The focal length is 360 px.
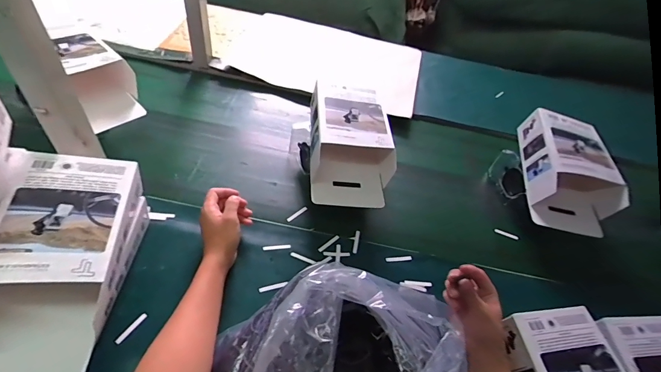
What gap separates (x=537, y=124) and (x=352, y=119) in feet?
1.290

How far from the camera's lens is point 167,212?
618mm

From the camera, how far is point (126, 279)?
53.5 centimetres

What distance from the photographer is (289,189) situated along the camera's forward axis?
2.322 ft

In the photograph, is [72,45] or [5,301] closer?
[5,301]

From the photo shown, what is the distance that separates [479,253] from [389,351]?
315 mm

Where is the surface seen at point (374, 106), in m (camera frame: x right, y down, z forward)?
(0.086, -0.154, 0.697)

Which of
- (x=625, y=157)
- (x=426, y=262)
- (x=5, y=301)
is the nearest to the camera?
(x=5, y=301)

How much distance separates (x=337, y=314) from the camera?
45.7cm

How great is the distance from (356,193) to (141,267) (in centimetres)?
36.9

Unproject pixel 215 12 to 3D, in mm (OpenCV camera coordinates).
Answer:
(-343, -516, 1070)

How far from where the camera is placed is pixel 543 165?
68.1 cm

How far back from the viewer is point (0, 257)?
38.5cm

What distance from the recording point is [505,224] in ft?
2.298

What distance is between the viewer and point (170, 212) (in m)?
0.619

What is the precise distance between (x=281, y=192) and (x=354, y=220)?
0.507ft

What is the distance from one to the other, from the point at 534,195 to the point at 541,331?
270 millimetres

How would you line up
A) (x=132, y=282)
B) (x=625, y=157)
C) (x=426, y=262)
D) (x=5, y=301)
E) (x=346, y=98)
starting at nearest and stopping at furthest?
1. (x=5, y=301)
2. (x=132, y=282)
3. (x=426, y=262)
4. (x=346, y=98)
5. (x=625, y=157)

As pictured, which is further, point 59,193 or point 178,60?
point 178,60

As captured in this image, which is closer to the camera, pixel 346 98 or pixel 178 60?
pixel 346 98

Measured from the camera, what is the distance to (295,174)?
725 mm

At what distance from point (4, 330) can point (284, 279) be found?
0.340m

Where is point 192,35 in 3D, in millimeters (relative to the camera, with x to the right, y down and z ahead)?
(-325, -353, 841)
